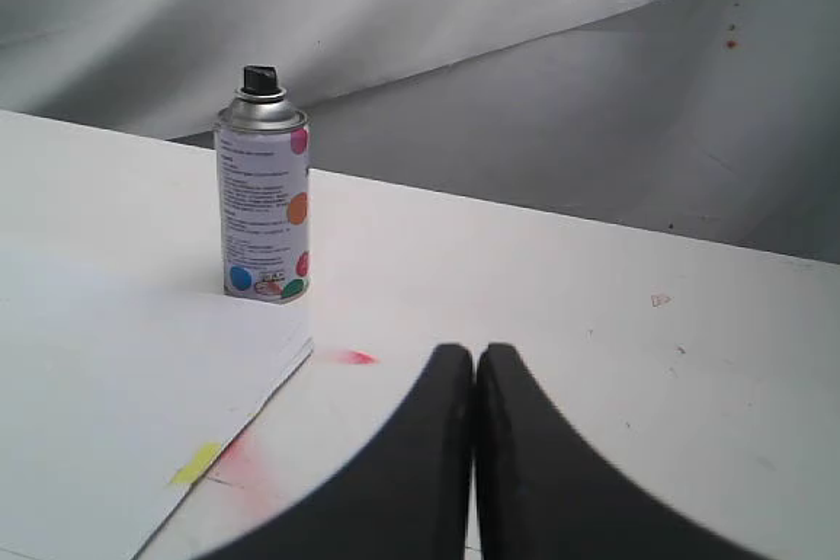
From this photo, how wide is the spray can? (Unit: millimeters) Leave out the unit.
57
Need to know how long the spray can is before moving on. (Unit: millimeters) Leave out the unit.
161
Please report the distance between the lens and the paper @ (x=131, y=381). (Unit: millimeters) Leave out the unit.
420
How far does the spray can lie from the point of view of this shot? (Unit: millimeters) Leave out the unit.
457
